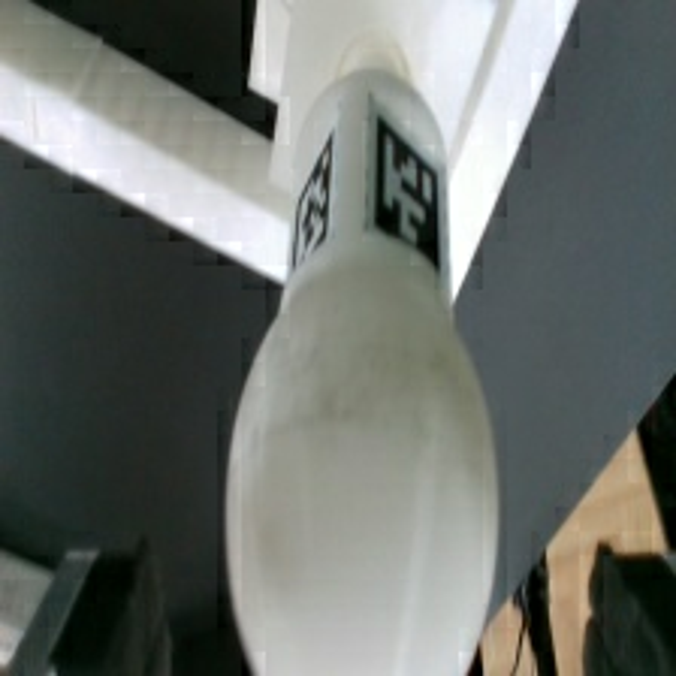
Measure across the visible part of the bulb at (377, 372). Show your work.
Actual span ~ 4.5 cm
Endpoints: (251, 372), (472, 372)
Apparent span = 472 - 251 = 221 px
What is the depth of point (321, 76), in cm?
15.0
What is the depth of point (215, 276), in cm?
26.5
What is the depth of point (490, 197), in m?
0.199
